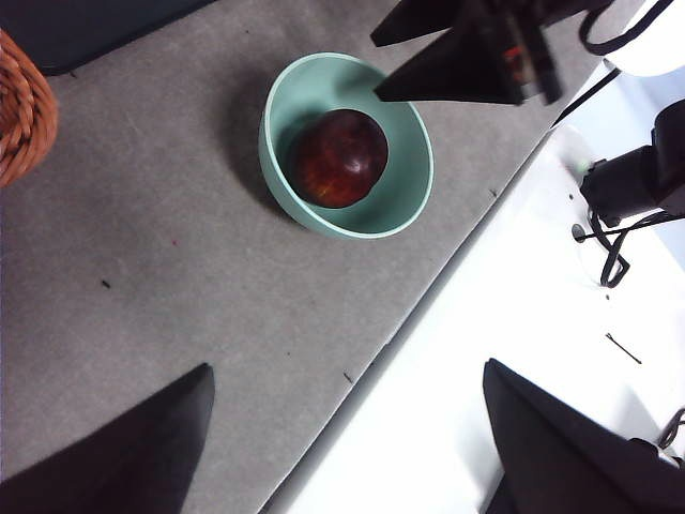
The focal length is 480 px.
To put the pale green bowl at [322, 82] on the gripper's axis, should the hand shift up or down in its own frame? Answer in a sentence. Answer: To aim directly at the pale green bowl at [322, 82], the end effector must shift, in its own frame, up.
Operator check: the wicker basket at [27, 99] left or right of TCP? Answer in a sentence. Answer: In the photo, the wicker basket at [27, 99] is found to the left of the gripper.
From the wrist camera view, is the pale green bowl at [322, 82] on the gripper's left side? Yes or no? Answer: Yes
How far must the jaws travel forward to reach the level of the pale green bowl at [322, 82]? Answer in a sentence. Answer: The gripper's remaining advance to be level with the pale green bowl at [322, 82] is 9.6 inches.
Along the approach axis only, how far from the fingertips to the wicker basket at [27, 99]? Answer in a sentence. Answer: Only counting the approach direction, the wicker basket at [27, 99] is forward of the fingertip plane by 4.5 inches.
